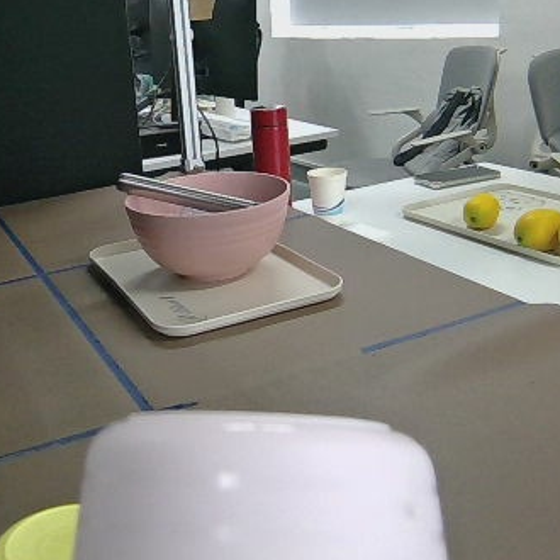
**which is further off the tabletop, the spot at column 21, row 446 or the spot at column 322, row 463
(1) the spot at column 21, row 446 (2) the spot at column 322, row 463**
2

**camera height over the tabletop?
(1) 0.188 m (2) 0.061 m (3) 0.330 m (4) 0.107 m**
3

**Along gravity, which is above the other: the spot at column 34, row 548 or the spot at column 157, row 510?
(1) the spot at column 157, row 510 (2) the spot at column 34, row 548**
1

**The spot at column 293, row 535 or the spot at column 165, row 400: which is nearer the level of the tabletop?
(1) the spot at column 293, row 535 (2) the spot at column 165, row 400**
2

